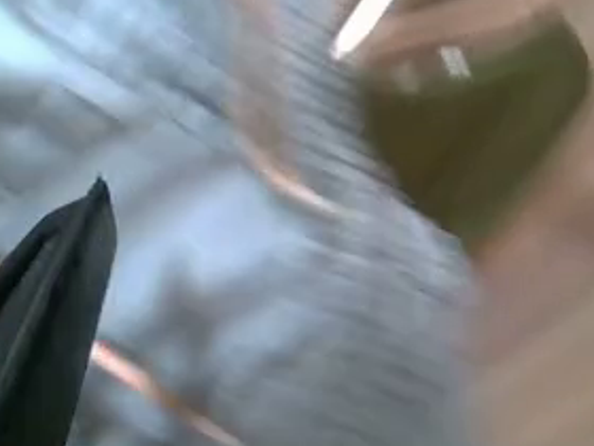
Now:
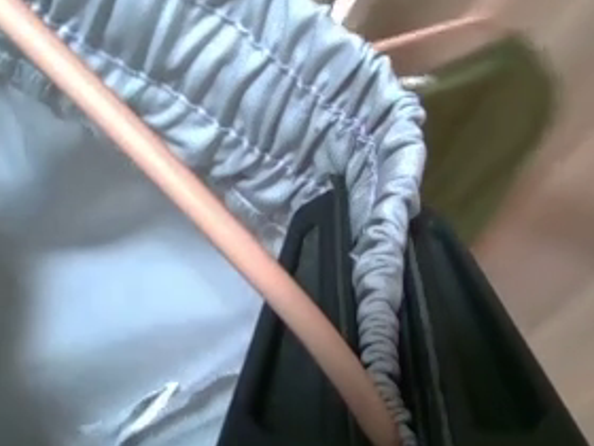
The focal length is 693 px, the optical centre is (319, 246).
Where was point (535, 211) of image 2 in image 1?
[565, 203]
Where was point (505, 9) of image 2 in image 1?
out of view
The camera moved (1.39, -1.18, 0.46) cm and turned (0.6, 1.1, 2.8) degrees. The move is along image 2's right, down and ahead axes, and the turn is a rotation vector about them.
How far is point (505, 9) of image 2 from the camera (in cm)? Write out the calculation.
Match in image 1: out of view, so can't triangulate
Estimated depth ≈ 61.5 cm
